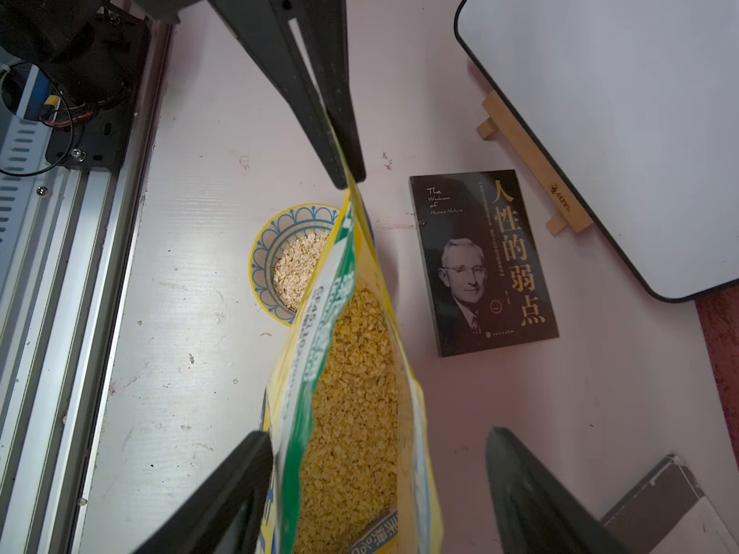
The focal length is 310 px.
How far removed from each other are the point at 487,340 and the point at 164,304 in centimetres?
35.3

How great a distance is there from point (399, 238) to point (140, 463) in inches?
13.27

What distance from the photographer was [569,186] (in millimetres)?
369

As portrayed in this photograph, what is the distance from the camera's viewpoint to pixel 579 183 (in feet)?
1.18

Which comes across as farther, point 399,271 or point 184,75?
point 184,75

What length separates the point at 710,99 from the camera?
271mm

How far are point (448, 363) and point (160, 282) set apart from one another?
0.33 metres

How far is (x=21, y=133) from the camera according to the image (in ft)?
1.14

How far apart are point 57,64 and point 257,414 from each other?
0.38 m

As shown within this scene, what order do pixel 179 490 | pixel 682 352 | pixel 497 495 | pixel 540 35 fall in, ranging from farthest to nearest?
1. pixel 682 352
2. pixel 540 35
3. pixel 179 490
4. pixel 497 495

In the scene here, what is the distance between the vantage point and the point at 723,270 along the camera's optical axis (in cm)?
30.2

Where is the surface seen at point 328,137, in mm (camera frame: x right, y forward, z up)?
(-14, 108, 45)

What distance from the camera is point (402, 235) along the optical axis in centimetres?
38.3

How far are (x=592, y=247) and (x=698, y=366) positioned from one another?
189mm

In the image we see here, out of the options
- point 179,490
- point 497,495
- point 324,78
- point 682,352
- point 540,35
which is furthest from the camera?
point 682,352

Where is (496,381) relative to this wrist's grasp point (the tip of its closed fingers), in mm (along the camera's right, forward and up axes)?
(143, 260, -62)

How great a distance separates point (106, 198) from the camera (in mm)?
350

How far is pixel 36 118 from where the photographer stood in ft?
1.14

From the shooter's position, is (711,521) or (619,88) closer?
(619,88)

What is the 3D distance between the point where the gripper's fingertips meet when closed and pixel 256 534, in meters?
0.04

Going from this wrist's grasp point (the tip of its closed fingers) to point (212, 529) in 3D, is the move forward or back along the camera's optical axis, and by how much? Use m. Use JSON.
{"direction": "back", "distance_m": 0.035}

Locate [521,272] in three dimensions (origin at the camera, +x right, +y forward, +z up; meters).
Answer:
(0.186, 0.377, 0.006)

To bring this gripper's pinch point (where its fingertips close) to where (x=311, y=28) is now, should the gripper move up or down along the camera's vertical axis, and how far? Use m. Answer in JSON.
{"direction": "up", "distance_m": 0.121}

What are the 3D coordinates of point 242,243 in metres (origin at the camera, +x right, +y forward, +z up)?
(-0.145, 0.357, 0.036)

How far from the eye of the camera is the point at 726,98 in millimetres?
264

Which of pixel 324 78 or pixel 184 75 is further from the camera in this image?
pixel 184 75

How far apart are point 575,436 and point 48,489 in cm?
52.8
